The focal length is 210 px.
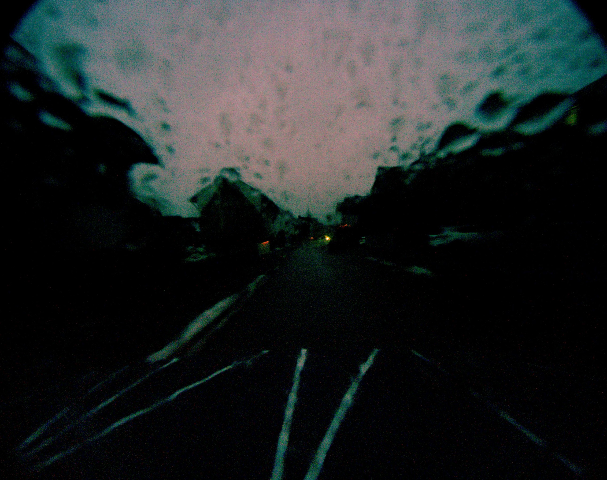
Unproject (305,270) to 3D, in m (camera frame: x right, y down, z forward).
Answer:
(0.01, 1.52, 11.64)

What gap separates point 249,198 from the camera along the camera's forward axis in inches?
1123

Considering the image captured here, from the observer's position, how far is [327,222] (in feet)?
150

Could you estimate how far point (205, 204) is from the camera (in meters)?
28.5

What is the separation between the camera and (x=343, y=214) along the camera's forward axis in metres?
61.4

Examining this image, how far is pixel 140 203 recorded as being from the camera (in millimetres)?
9088

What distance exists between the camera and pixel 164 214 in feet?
33.1

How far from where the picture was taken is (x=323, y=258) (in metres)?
17.5

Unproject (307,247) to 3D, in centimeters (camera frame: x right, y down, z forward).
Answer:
(47, 96, 3796)

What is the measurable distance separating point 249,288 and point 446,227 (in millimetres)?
15434

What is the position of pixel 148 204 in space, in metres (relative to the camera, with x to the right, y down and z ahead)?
(-6.80, -1.63, 9.31)

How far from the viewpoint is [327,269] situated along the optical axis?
1142 centimetres

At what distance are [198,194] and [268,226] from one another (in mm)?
10581

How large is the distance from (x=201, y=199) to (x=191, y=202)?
153cm

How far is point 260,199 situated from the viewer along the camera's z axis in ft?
93.8
